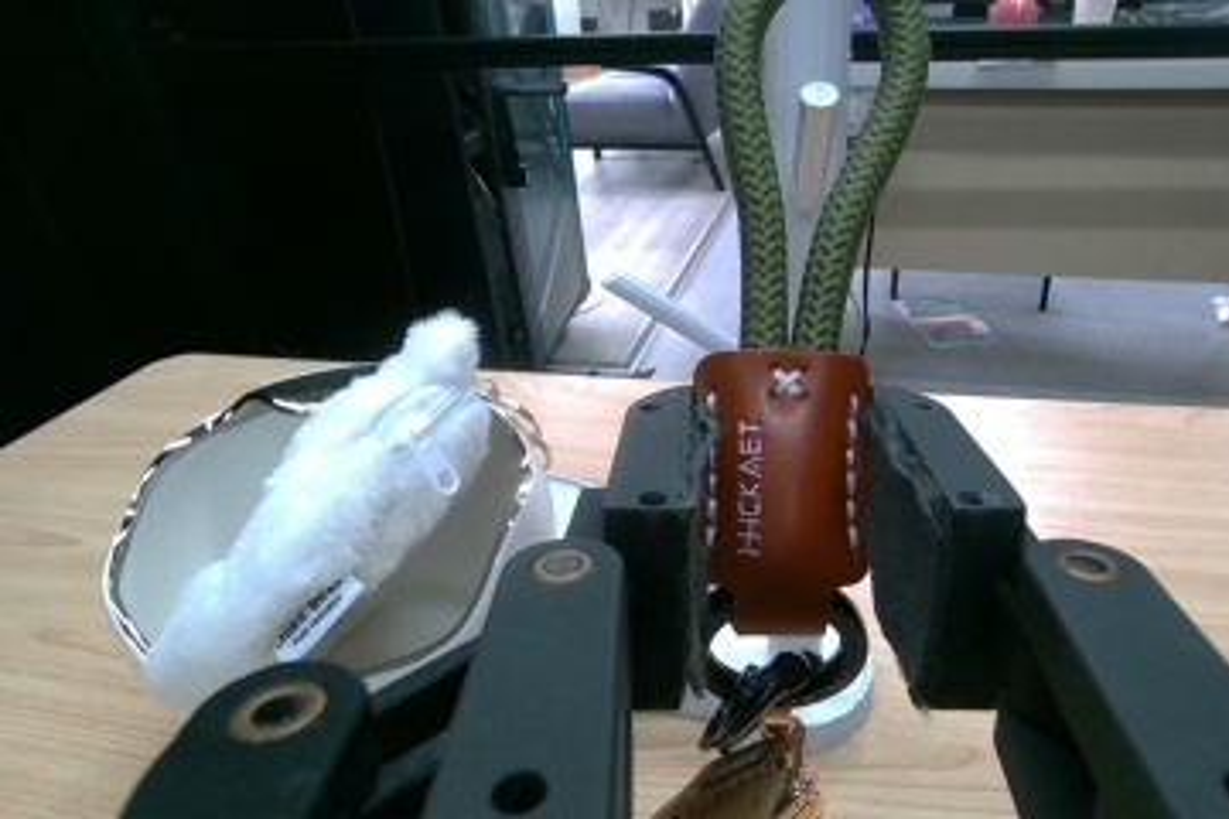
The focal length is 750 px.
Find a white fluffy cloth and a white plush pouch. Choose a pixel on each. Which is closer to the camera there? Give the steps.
White fluffy cloth: at (390, 445), depth ~ 20.2 cm
White plush pouch: at (332, 513), depth ~ 18.1 cm
Depths: 18.1 < 20.2
Closer: white plush pouch
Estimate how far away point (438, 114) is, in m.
1.272
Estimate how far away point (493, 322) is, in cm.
152.7
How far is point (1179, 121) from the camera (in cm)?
130.2
